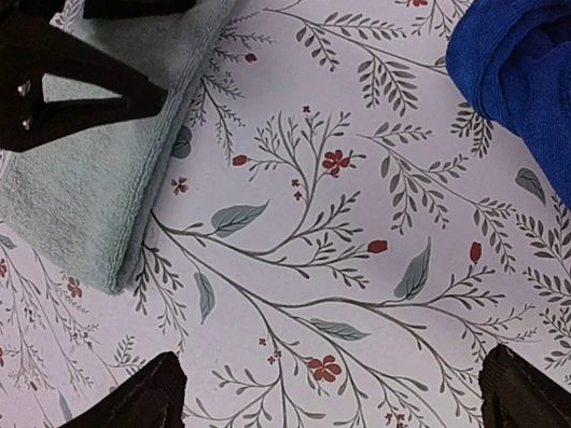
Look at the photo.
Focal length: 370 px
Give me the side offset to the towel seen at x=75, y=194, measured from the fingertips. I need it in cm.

Should be 15.7 cm left.

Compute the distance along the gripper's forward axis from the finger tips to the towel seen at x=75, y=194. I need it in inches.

About 4.3 in along the axis.

